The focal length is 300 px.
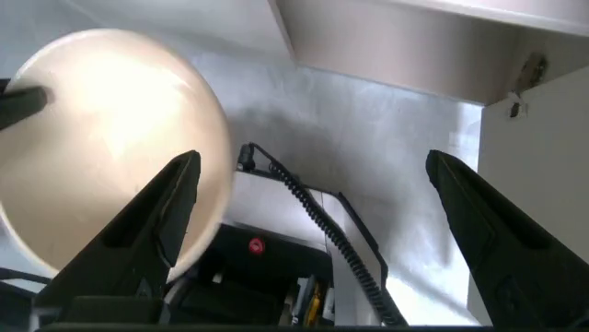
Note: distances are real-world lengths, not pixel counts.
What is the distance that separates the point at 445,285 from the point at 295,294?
0.405 m

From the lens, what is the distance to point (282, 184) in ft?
1.673

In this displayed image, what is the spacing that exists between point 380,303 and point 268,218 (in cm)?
23.3

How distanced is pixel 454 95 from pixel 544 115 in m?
0.221

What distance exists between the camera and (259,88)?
0.774 metres

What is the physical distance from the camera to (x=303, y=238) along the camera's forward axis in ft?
1.678

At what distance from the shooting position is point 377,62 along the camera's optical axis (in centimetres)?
60.1

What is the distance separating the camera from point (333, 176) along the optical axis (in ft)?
2.477

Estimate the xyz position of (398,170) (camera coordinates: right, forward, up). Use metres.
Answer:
(0.257, 0.731, -0.014)

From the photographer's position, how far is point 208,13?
433mm

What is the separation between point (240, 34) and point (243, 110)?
0.304 meters

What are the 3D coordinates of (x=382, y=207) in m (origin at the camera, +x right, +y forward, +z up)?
(0.219, 0.739, -0.106)

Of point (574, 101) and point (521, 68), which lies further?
point (521, 68)

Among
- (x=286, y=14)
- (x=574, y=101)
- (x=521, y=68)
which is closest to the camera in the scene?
(x=574, y=101)

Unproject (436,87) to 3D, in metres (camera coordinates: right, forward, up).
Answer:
(0.279, 0.584, 0.150)

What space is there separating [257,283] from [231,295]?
52 millimetres

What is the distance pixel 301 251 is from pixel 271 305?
0.115 metres

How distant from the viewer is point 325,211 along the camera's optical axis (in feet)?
1.631

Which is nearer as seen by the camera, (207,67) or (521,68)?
(521,68)

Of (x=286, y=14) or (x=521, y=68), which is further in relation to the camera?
(x=286, y=14)

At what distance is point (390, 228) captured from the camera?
736mm

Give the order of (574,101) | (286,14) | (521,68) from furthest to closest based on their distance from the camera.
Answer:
(286,14)
(521,68)
(574,101)

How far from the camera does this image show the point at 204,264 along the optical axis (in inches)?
22.73
